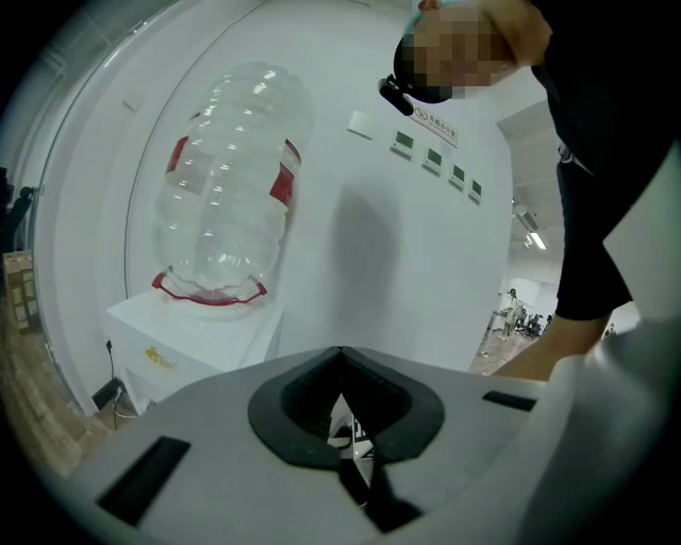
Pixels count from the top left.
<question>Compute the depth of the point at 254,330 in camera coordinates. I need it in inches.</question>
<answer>10.0 inches</answer>
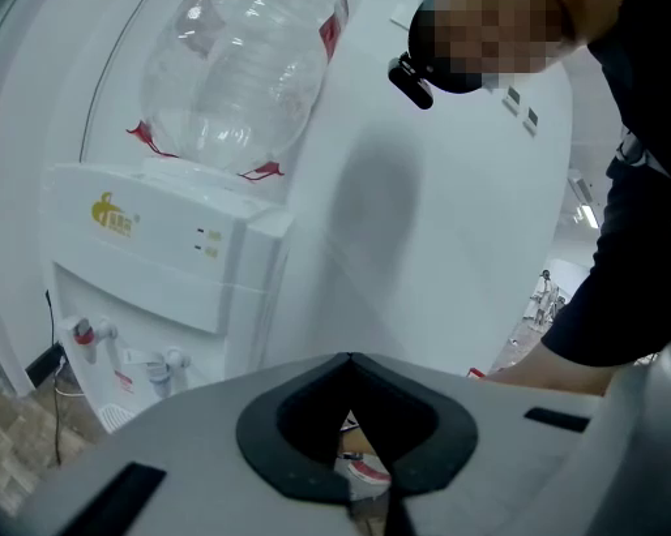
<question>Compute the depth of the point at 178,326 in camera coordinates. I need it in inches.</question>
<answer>6.6 inches</answer>
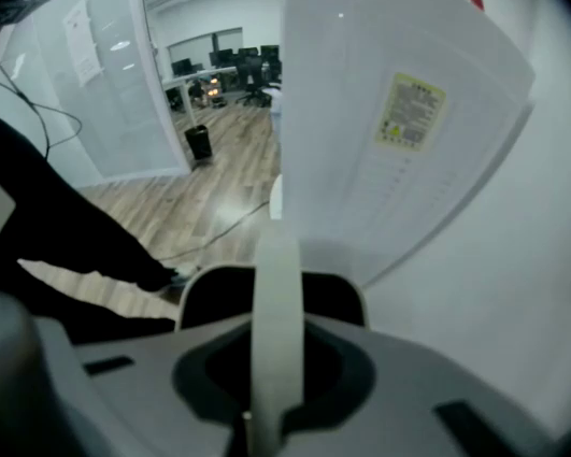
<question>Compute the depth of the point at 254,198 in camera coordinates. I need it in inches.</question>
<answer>40.8 inches</answer>
